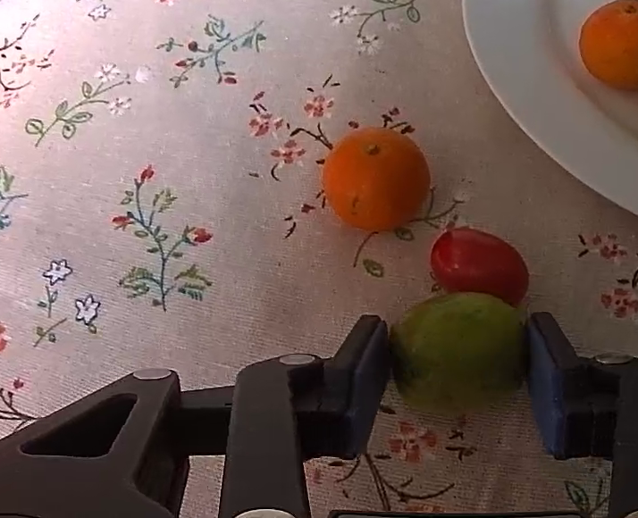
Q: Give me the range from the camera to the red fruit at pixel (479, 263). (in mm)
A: 169 mm
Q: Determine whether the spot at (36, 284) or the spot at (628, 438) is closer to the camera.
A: the spot at (628, 438)
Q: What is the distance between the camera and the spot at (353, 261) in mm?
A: 193 mm
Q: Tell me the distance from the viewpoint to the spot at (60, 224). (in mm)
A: 213 mm
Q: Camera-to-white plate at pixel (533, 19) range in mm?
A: 219 mm
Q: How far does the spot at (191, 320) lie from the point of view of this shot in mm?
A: 189 mm
